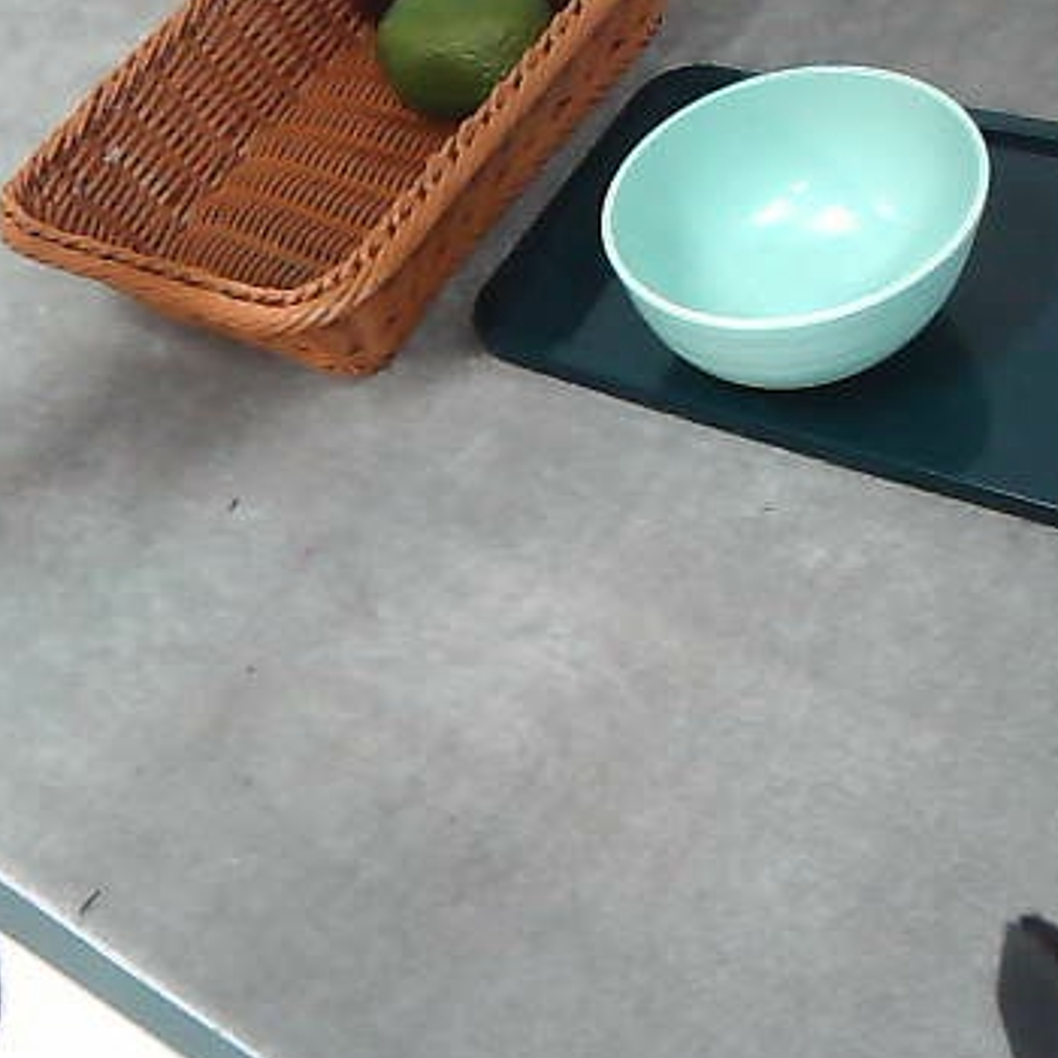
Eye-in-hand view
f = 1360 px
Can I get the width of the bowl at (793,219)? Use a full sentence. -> The physical width of the bowl at (793,219) comes out to 4.7 in.
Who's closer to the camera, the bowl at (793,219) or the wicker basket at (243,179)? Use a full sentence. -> Of the two, the bowl at (793,219) and the wicker basket at (243,179), the one nearest the camera is the bowl.
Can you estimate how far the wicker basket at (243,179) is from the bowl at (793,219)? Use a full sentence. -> A straight line from the bowl at (793,219) to the wicker basket at (243,179) would be 10.0 in long.
